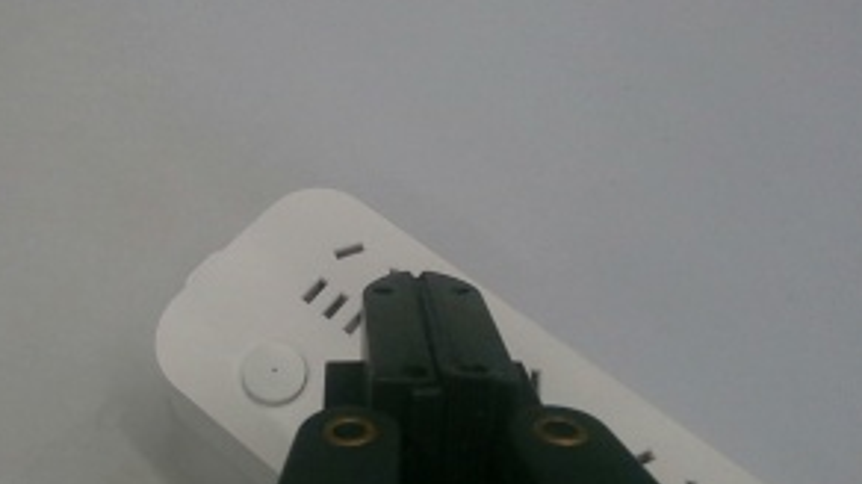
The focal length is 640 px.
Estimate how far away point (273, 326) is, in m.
0.15
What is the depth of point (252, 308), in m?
0.15
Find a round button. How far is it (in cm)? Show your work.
Location: (276, 373)
Edges: (244, 366), (304, 381)
Span in the image = √((304 - 244)² + (381 - 366)²) = 62 px
Real span ≈ 1.4 cm
Depth = focal length × real span / span in the image = 640 × 1.4 / 62 = 14.5 cm
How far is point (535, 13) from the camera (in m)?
0.26
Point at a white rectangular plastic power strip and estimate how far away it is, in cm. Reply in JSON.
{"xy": [314, 332], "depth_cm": 15.3}
